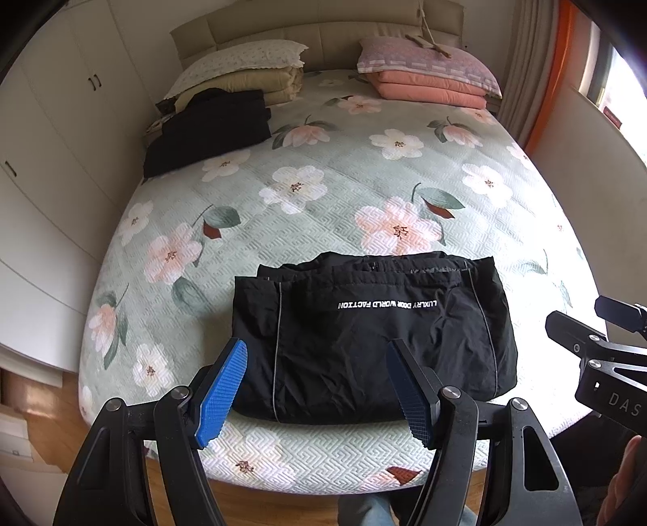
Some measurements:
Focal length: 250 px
Q: What distance is the bed seen at <324, 194> from the camera at?
A: 636 millimeters
Q: The black jacket seen at <372, 340> and the point at <275, 78>: distance?
A: 1159 millimeters
Q: I need to know: is the black jacket seen at <372, 340> over 780 millimeters from the camera? Yes or no?
A: no
Q: depth from camera for the point at <115, 197>
A: 1316 millimeters
Q: i need the depth for the point at <398, 442>
A: 346 millimeters
Q: how far the bed seen at <324, 194> from the point at <307, 431>
A: 550 millimeters
